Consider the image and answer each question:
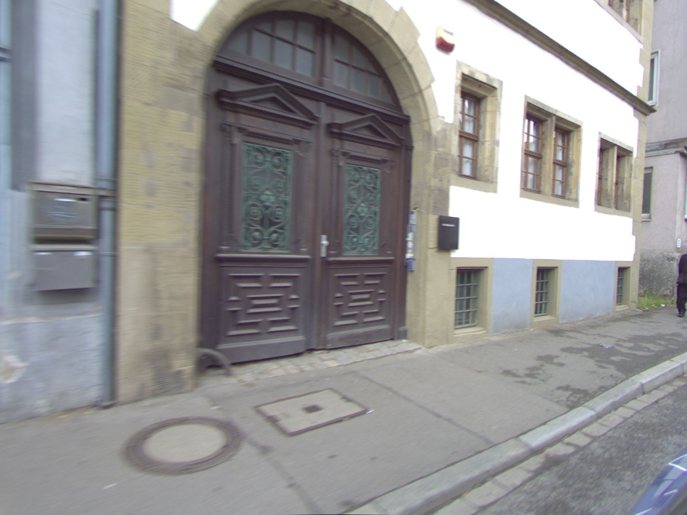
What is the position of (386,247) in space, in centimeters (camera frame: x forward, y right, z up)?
(545, 55, 12)

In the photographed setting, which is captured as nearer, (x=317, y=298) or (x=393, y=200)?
(x=317, y=298)

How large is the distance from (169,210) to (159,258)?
38cm

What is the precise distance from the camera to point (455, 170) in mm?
5740

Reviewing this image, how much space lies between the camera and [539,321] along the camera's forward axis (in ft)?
23.9

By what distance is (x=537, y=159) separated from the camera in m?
7.60

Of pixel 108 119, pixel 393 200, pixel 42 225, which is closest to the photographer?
pixel 42 225

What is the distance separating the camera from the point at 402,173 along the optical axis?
556 centimetres

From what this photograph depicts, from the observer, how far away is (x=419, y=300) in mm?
5571

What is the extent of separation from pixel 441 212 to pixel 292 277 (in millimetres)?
2228

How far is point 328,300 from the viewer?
4.94 meters

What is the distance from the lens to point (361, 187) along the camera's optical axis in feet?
17.8

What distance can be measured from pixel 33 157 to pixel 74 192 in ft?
1.09

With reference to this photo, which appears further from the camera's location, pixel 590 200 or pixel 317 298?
pixel 590 200

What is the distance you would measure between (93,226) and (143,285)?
21.6 inches

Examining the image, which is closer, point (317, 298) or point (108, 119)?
point (108, 119)

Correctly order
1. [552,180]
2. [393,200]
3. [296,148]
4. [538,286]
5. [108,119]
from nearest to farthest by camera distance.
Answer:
1. [108,119]
2. [296,148]
3. [393,200]
4. [538,286]
5. [552,180]

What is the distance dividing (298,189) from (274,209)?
1.18 ft

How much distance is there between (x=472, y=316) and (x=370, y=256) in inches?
85.5

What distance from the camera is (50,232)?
3019 mm

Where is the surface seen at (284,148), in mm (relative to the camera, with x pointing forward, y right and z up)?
(4435, -619, 1100)

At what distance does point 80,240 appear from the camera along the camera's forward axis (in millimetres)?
3204

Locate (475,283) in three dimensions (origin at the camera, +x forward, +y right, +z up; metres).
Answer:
(6.44, 1.99, -0.37)
